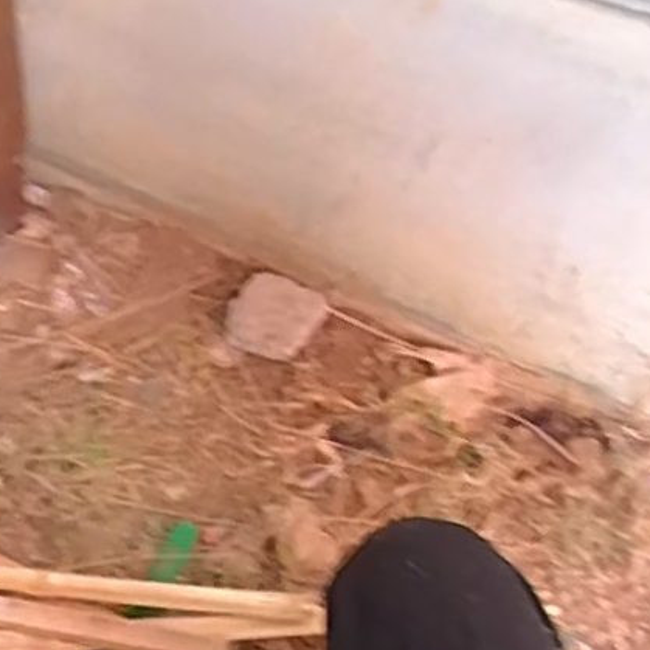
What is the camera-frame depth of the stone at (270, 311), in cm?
104.9
